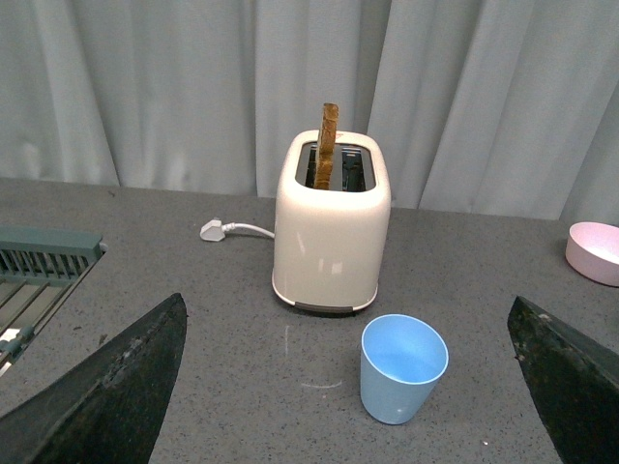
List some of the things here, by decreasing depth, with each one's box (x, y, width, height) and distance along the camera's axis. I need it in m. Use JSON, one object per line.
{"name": "green dish rack", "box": [0, 226, 103, 150], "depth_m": 0.586}
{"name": "cream toaster", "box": [272, 130, 119, 182], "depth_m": 0.418}
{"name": "light blue cup", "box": [361, 314, 88, 110], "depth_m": 0.397}
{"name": "bread slice", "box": [313, 102, 26, 88], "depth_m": 0.380}

